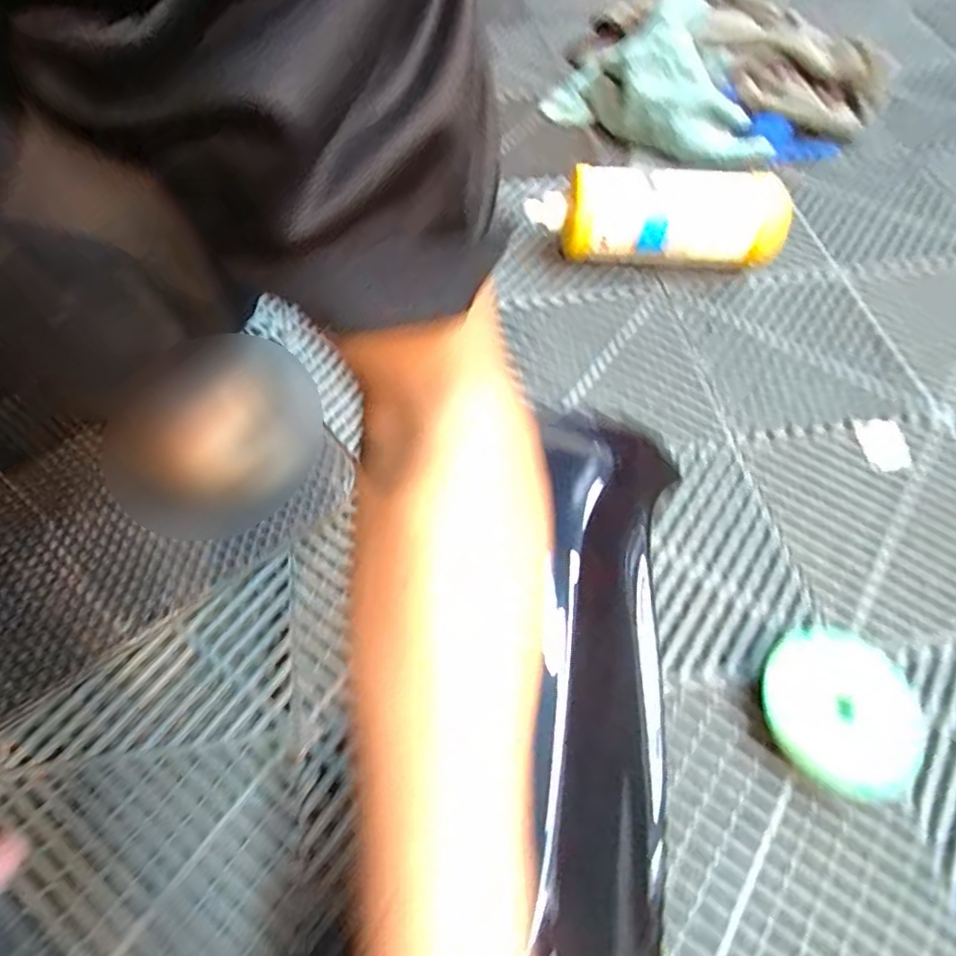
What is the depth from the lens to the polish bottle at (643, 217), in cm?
62.6
